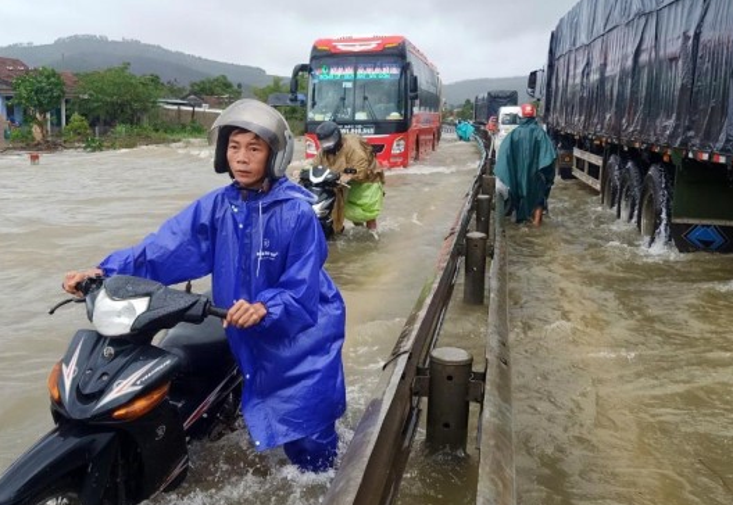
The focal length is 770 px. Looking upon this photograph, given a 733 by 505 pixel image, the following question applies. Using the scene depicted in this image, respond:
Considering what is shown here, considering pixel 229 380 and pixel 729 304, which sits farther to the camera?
pixel 729 304

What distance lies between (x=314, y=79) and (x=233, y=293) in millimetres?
14317

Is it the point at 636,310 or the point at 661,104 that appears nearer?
the point at 636,310

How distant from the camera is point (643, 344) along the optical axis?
5.36 metres

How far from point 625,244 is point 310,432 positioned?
6.97 meters

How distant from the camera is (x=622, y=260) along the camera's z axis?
8.23m

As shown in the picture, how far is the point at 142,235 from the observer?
10.8 m

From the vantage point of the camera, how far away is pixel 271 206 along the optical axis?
2.90 m

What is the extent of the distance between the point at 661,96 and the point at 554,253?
2.00m

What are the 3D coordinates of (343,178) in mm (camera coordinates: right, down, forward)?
(-265, -843, 8702)

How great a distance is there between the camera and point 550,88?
59.5ft

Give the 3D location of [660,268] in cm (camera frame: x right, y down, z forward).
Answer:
(287, 16, 769)

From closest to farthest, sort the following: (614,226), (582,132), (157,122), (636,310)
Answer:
(636,310), (614,226), (582,132), (157,122)

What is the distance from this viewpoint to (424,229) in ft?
36.1

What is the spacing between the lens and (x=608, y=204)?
11.8m

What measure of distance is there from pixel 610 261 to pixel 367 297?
2.88m

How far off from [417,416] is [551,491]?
66 cm

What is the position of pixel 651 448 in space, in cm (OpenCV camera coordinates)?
(138, 95, 379)

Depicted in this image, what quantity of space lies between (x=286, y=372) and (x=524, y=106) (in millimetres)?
7936

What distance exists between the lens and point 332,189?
28.1ft

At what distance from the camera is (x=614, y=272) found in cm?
767

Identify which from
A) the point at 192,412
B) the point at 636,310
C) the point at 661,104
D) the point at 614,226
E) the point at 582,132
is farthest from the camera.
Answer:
the point at 582,132

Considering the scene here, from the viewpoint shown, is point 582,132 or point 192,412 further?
point 582,132
